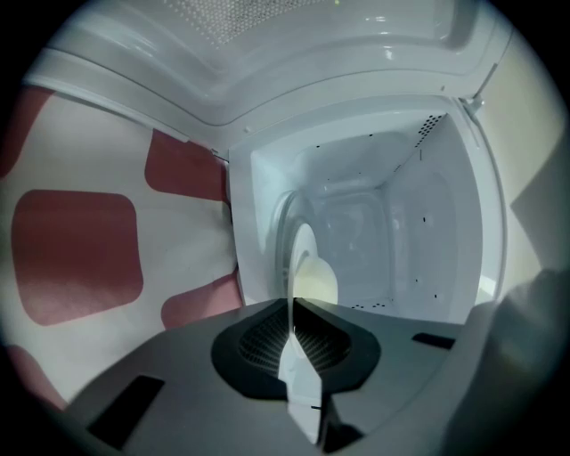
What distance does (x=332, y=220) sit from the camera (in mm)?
329

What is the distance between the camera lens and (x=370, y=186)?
269 mm

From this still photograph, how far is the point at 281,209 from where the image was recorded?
0.147m

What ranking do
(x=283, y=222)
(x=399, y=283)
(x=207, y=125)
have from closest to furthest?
1. (x=207, y=125)
2. (x=283, y=222)
3. (x=399, y=283)

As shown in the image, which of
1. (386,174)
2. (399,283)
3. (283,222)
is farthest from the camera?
(399,283)

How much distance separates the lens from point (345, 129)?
89 mm

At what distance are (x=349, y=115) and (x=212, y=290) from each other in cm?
18.3

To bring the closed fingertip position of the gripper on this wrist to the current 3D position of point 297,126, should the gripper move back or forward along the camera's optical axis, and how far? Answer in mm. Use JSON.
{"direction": "back", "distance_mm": 22}

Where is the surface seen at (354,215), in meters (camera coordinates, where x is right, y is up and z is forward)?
(0.167, 0.037, 0.306)

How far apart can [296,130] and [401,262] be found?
1.022 ft

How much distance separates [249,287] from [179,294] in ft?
0.192

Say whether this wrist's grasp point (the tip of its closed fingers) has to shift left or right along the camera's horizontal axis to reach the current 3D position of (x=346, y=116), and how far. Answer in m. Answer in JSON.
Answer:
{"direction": "right", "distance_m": 0.036}

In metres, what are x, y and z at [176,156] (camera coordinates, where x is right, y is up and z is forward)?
(-0.091, 0.062, 0.085)

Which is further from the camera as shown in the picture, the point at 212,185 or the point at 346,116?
the point at 212,185

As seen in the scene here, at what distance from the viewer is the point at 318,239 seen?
340mm

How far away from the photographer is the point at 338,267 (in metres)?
0.325

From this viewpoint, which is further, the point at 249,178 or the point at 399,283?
the point at 399,283

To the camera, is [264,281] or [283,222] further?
[283,222]

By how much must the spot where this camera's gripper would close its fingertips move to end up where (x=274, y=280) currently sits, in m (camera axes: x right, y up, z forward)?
(-0.018, 0.008, 0.007)

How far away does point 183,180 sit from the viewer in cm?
9.2

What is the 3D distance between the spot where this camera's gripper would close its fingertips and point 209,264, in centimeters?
8.0

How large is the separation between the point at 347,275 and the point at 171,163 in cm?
38.0

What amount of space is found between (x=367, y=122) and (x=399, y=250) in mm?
271

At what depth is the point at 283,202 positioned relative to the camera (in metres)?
0.153

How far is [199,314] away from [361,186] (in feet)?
1.143

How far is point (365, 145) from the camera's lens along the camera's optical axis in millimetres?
138

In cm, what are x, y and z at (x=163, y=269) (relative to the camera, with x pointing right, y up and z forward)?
(-8.6, -2.7, 7.4)
